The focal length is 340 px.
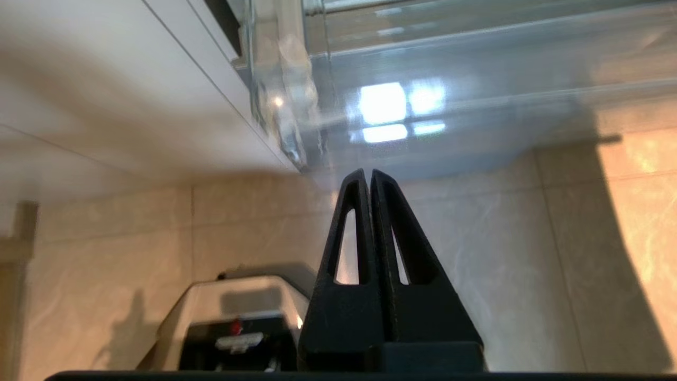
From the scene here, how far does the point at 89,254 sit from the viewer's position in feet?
4.074

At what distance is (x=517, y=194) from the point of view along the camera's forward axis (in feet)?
3.783

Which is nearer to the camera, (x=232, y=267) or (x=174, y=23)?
(x=174, y=23)

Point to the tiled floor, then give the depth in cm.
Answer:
(529, 254), 111.0 cm

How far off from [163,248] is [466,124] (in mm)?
1078

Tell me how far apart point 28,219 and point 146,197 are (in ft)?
1.295

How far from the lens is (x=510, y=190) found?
1.159 m

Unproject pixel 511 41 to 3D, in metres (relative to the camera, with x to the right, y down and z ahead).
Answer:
(0.244, -0.207, 0.490)

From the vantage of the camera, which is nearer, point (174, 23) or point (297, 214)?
point (174, 23)

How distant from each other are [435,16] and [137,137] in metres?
0.721

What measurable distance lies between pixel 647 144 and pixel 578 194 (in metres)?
0.288

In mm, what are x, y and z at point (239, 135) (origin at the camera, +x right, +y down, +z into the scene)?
(-253, -131, 880)

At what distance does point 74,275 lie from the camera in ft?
4.063

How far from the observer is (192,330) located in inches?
32.86

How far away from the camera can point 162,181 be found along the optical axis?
3.839ft

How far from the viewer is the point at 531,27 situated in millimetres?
467

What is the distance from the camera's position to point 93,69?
0.564m
